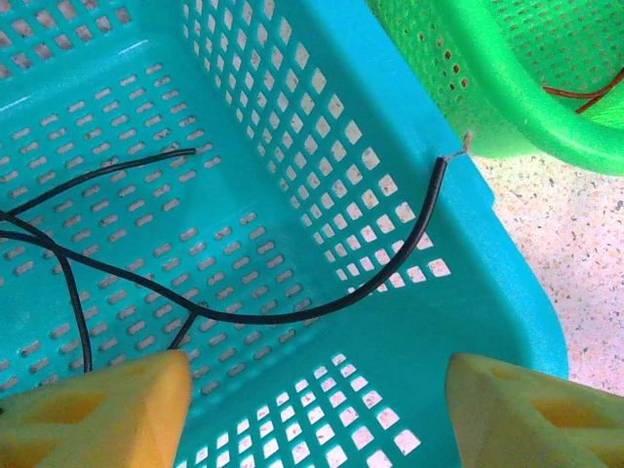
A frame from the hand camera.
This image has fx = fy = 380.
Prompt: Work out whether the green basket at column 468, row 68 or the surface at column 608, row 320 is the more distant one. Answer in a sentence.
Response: The surface at column 608, row 320 is further away.

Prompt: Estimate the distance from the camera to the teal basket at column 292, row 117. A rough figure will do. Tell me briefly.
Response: 6 inches.

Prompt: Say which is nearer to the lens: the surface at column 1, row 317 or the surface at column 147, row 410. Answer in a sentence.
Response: I'd say the surface at column 147, row 410.

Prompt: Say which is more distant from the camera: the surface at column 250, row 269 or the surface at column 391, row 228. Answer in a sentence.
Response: The surface at column 250, row 269 is further away.

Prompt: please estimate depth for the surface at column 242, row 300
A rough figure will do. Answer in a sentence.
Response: The surface at column 242, row 300 sits about 8 inches away.

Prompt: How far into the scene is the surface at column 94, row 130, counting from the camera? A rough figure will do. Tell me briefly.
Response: Estimated at 8 inches.

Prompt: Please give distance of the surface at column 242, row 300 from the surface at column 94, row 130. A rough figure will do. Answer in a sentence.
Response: I'd say 5 inches.

